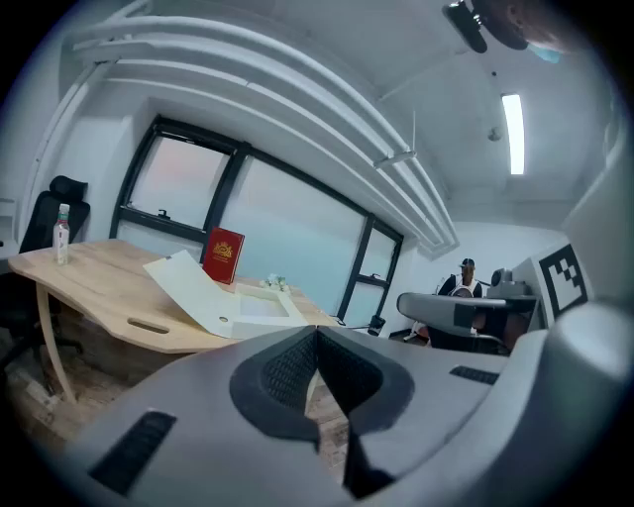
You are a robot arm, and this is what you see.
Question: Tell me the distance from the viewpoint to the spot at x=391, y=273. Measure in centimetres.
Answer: 235.5 cm

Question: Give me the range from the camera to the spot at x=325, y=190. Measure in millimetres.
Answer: 1558 mm

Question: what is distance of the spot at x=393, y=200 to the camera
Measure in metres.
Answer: 1.748 m

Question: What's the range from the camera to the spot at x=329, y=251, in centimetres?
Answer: 174.0 cm

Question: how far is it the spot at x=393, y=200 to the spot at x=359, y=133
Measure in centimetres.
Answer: 108.4 cm

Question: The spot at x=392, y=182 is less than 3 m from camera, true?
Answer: yes

